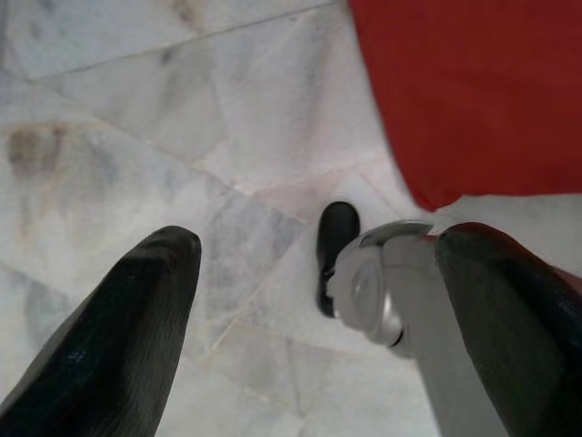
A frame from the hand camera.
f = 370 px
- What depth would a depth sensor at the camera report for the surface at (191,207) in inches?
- Roughly 24.5 inches.
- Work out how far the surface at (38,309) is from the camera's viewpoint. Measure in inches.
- Roughly 25.8 inches.
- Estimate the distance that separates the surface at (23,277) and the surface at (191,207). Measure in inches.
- Roughly 13.0 inches.
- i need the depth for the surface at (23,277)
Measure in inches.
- Roughly 25.7 inches.
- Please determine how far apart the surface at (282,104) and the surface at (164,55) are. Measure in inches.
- Roughly 8.4 inches.
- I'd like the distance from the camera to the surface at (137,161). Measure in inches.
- Roughly 24.5 inches.
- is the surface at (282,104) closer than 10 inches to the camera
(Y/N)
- N.
